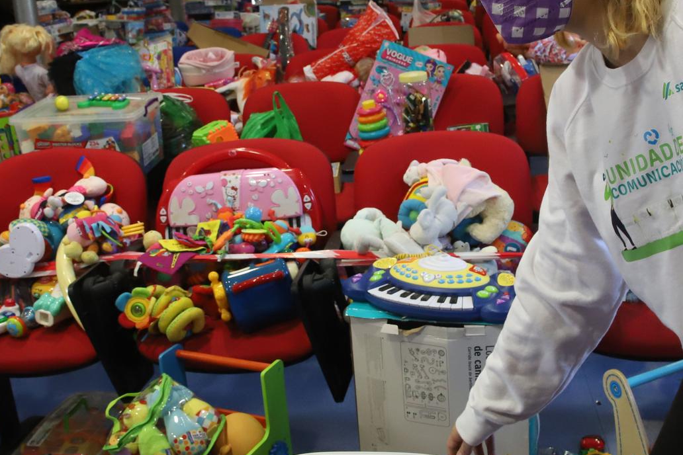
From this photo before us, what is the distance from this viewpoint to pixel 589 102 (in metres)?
1.13

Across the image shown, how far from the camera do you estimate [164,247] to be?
239 cm

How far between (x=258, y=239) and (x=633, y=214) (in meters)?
1.40

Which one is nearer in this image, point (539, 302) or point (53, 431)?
point (539, 302)

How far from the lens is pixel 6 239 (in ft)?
8.41

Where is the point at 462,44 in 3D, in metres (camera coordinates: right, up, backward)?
(0.67, 1.00, -4.70)

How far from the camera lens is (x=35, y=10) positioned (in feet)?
15.6

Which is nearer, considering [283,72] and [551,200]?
[551,200]

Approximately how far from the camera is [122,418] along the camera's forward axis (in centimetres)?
209

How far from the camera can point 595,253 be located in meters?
1.21

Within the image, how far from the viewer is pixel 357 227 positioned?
2327 mm

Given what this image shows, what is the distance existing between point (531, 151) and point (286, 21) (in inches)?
88.1

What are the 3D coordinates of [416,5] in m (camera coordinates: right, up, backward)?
(0.55, 1.60, -6.24)

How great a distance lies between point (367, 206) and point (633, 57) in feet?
5.30

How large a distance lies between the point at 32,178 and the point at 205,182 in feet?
2.04

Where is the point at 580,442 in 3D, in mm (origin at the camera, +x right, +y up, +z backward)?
(686, -617, -2447)

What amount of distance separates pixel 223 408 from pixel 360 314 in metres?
1.00

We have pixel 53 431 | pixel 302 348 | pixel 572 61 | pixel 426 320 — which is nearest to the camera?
pixel 572 61

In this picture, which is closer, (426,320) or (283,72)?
(426,320)

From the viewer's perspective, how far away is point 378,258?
2.25 m

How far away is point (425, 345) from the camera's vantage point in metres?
1.96

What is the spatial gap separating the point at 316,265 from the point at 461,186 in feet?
1.51

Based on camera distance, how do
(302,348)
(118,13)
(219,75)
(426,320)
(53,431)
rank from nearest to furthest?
(426,320) < (302,348) < (53,431) < (219,75) < (118,13)
